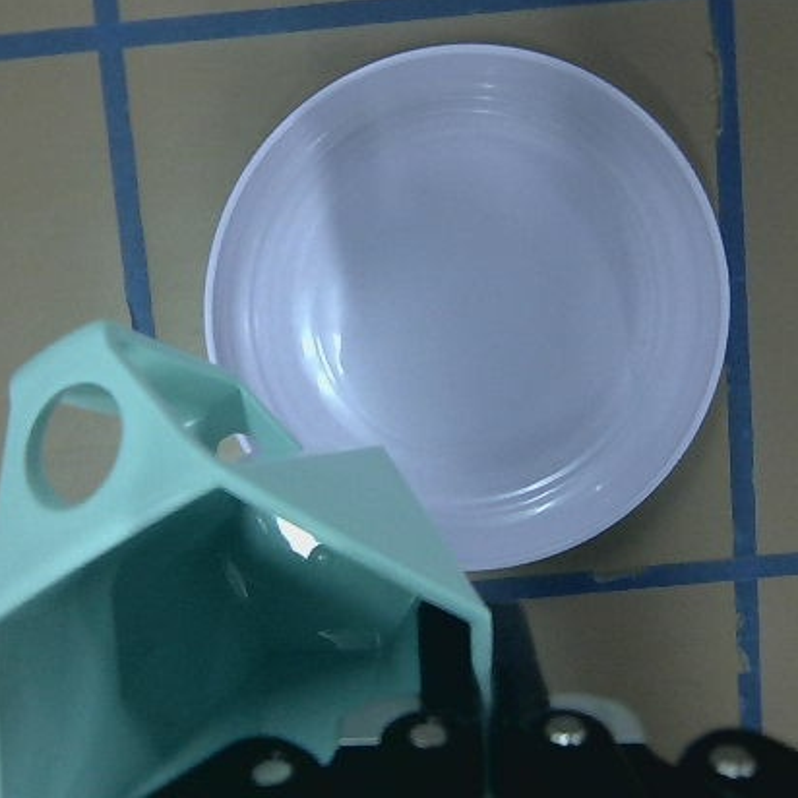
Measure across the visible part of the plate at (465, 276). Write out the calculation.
Actual size ≈ 20.0 cm
Edges: (277, 128), (688, 441)
Size in pixels = √((688 − 277)² + (441 − 128)²) = 517 px
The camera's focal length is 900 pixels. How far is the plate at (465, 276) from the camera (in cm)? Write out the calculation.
Depth = focal length × actual size / size in pixels = 900 × 20.0 / 517 = 34.8 cm
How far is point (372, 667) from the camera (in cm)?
22.4
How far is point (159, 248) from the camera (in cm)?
36.7
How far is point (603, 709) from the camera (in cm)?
12.4
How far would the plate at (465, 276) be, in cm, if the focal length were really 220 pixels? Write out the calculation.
Depth = focal length × actual size / size in pixels = 220 × 20.0 / 517 = 8.5 cm
